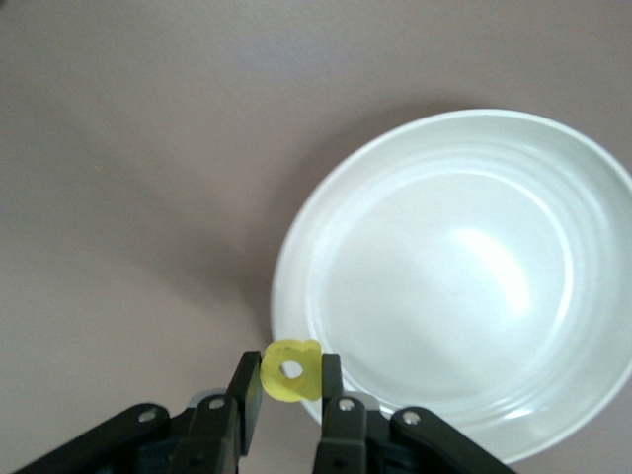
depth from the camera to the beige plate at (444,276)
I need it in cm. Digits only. 21.0
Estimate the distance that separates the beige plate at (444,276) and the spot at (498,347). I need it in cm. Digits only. 5.6
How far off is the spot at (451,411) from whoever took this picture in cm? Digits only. 22.8
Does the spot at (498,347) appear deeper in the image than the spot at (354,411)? Yes
